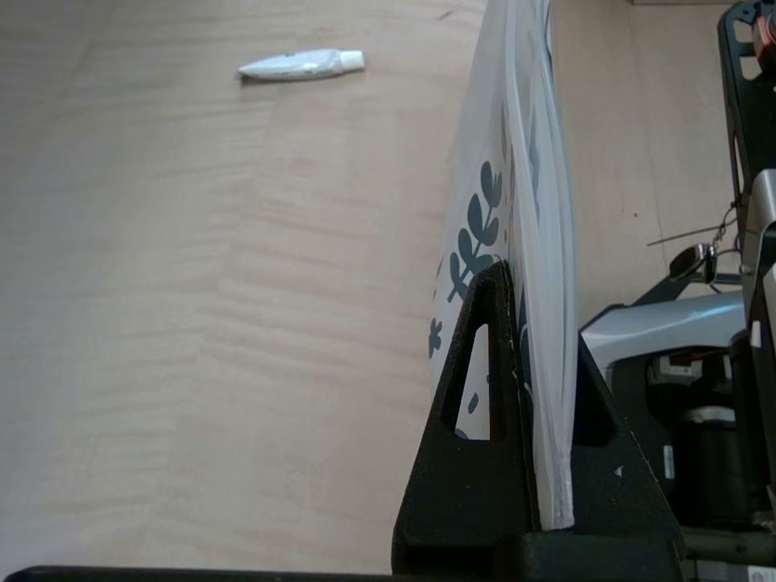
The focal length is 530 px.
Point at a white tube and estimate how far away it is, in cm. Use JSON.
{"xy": [322, 63], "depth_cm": 29.6}
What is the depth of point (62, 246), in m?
0.26
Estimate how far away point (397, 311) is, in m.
0.24
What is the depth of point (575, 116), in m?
1.27
